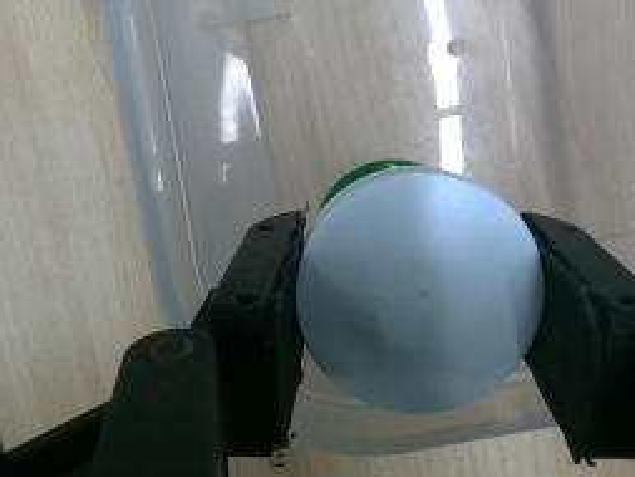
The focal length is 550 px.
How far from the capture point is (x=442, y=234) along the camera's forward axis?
0.085 m

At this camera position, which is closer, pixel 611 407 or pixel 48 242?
pixel 611 407

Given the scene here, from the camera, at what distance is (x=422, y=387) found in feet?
0.290

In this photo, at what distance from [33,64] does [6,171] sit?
0.037m

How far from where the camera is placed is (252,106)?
182 mm

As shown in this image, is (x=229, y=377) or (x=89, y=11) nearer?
(x=229, y=377)

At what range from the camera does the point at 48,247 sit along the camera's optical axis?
0.636ft

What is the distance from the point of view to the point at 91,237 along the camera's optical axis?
0.192 metres

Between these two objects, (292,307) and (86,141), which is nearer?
(292,307)

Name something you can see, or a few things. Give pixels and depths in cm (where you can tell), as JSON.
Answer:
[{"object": "white round container", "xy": [420, 302], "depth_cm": 8.6}, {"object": "clear plastic bin", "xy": [209, 171]}]

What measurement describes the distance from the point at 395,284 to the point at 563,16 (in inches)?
5.38

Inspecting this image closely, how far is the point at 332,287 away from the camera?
87 millimetres

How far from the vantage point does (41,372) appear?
0.201m

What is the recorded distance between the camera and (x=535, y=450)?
19.5 centimetres

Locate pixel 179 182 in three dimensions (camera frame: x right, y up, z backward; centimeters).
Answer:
(-4.6, 1.9, -18.8)

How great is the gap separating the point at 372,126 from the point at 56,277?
4.72 inches

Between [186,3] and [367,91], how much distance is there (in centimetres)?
6.5

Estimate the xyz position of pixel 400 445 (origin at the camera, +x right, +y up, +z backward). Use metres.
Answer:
(0.030, -0.075, -0.198)
